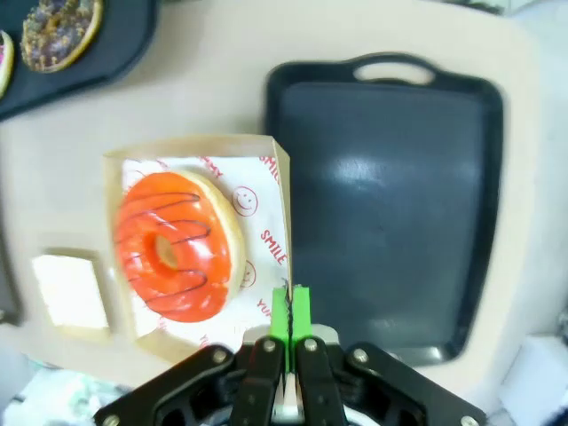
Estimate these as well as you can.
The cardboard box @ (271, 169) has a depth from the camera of 6.6 inches.
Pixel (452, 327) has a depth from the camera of 16.0 inches.
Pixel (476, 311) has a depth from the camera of 14.6 inches.
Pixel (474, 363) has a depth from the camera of 16.9 inches.
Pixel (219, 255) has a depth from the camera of 6.4 inches.
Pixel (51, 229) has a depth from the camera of 16.1 inches.
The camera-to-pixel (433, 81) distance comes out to 12.5 inches.
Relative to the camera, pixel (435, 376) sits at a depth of 17.3 inches.
